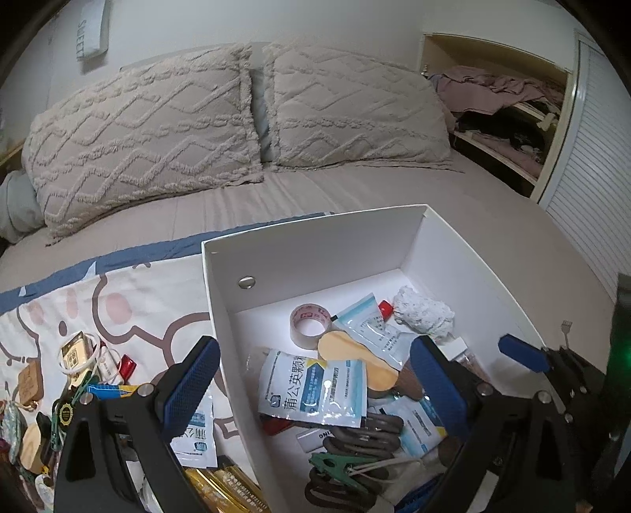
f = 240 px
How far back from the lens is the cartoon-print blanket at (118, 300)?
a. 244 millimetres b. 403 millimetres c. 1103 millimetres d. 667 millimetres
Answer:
a
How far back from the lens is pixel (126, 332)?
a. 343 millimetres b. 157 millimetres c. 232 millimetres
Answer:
c
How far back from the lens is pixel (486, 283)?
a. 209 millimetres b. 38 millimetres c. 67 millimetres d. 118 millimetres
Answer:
a
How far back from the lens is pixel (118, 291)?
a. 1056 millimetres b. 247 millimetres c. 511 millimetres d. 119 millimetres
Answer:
b
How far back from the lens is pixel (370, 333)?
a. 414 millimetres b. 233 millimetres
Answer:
b
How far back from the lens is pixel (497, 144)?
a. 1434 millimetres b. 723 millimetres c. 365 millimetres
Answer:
b
